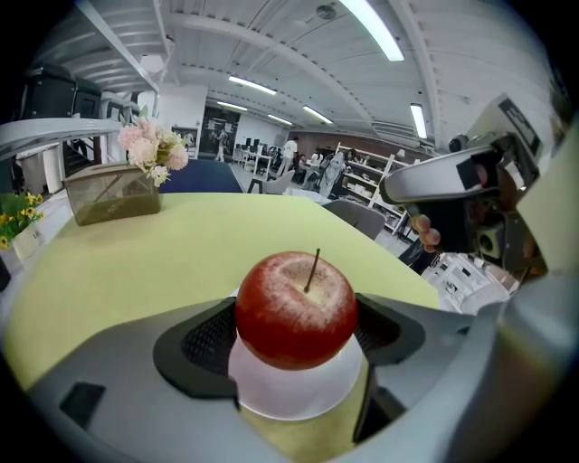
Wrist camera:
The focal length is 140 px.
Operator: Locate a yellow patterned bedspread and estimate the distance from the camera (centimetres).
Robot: I can't spot any yellow patterned bedspread.
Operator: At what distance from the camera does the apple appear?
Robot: I'd estimate 5.4 cm.
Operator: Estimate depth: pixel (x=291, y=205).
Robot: Looks like 47.6 cm.
